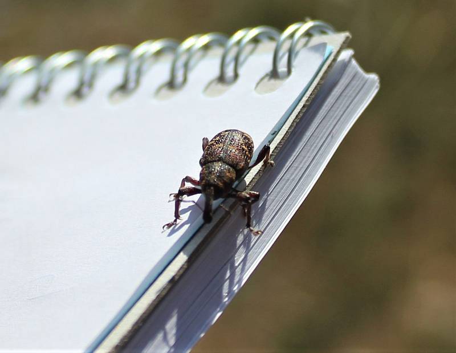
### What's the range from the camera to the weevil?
Around 9.2 centimetres.

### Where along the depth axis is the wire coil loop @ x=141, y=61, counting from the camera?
Around 13.1 centimetres.

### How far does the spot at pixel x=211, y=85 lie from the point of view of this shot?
Around 11.4 centimetres.

